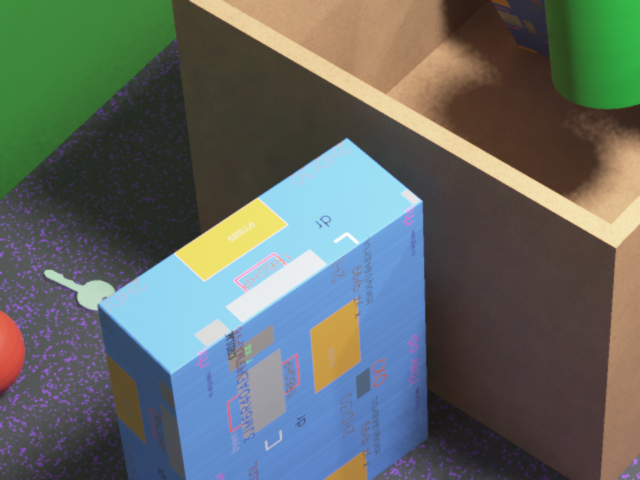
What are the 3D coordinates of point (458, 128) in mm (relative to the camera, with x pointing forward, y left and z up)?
(1625, -88, 71)

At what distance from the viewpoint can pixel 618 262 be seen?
1288 mm

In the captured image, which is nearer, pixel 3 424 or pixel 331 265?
pixel 331 265

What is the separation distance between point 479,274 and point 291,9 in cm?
22.0

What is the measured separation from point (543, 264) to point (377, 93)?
126 millimetres

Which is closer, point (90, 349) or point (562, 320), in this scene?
point (562, 320)

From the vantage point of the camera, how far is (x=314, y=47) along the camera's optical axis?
154.3 cm

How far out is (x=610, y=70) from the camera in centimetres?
145.5

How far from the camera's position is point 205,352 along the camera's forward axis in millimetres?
1261

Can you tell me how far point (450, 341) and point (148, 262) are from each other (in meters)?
0.22

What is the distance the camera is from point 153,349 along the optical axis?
1.26 metres

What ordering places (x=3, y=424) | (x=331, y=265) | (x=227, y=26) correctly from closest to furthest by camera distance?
(x=331, y=265), (x=227, y=26), (x=3, y=424)

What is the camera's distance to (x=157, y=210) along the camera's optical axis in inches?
62.86

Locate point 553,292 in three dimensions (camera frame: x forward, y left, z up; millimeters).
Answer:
(1341, -122, -27)

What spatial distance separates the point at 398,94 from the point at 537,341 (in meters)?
0.31

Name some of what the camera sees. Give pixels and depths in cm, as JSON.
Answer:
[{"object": "box", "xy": [279, 336], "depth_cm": 129.9}]

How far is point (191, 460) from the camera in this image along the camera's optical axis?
4.305ft

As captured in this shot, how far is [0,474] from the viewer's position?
1473mm
